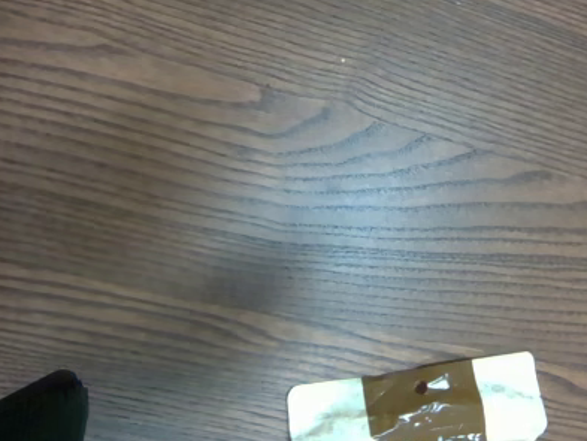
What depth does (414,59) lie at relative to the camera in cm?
28.4

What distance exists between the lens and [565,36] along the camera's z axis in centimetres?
29.6

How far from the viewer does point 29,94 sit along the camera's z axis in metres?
0.259

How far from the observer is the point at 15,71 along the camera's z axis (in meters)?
0.258

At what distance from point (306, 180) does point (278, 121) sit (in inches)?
1.42

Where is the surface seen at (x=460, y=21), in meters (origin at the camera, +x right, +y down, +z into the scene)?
(0.102, -0.121, 0.287)

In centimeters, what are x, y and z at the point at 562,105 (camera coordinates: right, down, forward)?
(17.2, -7.4, 29.6)

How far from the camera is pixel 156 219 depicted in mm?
267

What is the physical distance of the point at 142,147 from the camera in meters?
0.266

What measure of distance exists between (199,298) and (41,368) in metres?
0.087

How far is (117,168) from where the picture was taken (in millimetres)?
265

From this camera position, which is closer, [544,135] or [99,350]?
[99,350]

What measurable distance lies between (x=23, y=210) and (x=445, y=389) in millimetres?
253

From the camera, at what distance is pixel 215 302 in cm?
27.1

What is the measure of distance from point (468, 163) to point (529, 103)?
0.186 feet

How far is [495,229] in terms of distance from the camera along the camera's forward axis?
29.1 centimetres

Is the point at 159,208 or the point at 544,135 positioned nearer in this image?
the point at 159,208

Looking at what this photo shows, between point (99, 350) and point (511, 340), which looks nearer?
point (99, 350)

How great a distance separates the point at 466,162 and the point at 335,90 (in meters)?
0.091

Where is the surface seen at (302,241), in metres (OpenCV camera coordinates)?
(0.006, 0.012, 0.276)

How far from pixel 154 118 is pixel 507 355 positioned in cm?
25.0
